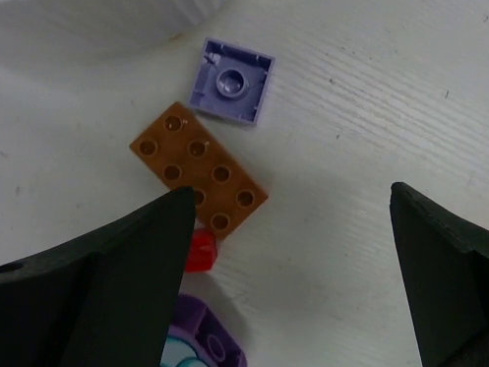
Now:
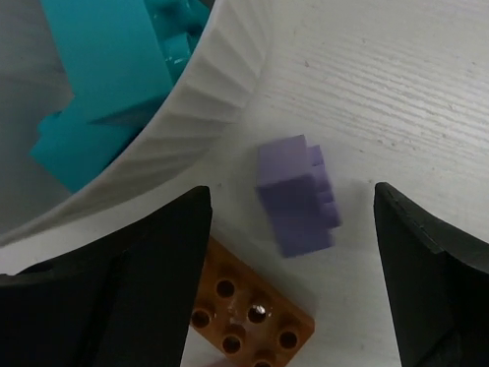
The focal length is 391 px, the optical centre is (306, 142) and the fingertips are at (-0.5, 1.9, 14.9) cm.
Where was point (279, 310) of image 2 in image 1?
[239, 175]
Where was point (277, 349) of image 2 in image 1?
[235, 205]
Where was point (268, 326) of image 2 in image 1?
[228, 186]
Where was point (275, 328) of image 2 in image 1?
[234, 188]
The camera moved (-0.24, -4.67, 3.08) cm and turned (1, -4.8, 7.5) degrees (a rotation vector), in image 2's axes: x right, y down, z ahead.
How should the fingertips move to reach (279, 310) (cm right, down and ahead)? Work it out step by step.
Match in image 1: (239, 175)
Lens distortion: small
With the camera's turn undone = (239, 175) rotated by (-1, 4.8, -7.5) degrees = (277, 188)
Disparity in y = 188 − 310 = -122 px
Pixels from centre = 188 − 142 = 46 px
Depth = (focal length × move down − pixels from centre × move ahead) / disparity = (391 × (-4.67) − 46 × 3.08) / (-122) = (-1825.97 − 141.68) / (-122) = -1967.65 / (-122) = 16.1 cm
Right of the camera = (x − centre x) × depth / focal length = (279 − 306) × 16.1 / 391 = -1.1 cm
Down from the camera = (y − centre y) × depth / focal length = (310 − 142) × 16.1 / 391 = 6.9 cm
From the fingertips = (right, down, depth) − fingertips = (-1.1, 6.9, 16.1) − (-0.5, 1.9, 14.9) = (-0.6, 5.0, 1.2) cm
Is that point where the fingertips would close? no
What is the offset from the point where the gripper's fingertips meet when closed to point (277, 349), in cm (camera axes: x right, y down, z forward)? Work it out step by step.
Match in image 1: (235, 205)
Lens distortion: small
With the camera's turn undone = (235, 205) rotated by (-1, 4.8, -7.5) degrees = (277, 218)
Disparity in y = 218 − 349 = -131 px
Pixels from centre = 218 − 142 = 76 px
Depth = (focal length × move down − pixels from centre × move ahead) / disparity = (391 × (-4.67) − 76 × 3.08) / (-131) = (-1825.97 − 234.08) / (-131) = -2060.05 / (-131) = 15.7 cm
Right of the camera = (x − centre x) × depth / focal length = (277 − 306) × 15.7 / 391 = -1.2 cm
Down from the camera = (y − centre y) × depth / focal length = (349 − 142) × 15.7 / 391 = 8.3 cm
From the fingertips = (right, down, depth) − fingertips = (-1.2, 8.3, 15.7) − (-0.5, 1.9, 14.9) = (-0.7, 6.4, 0.8) cm
Is that point where the fingertips would close? no
